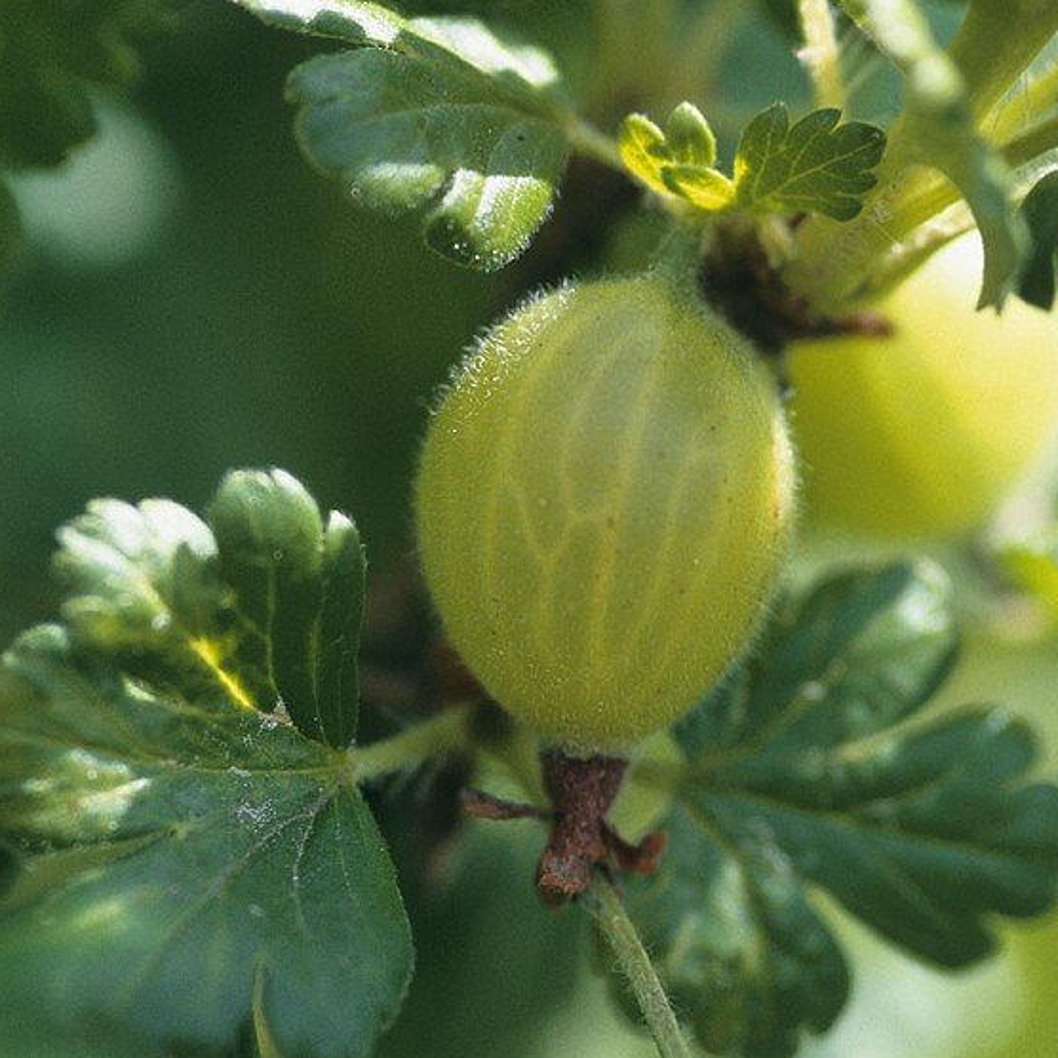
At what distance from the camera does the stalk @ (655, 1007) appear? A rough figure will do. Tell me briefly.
Estimated at 14 centimeters.
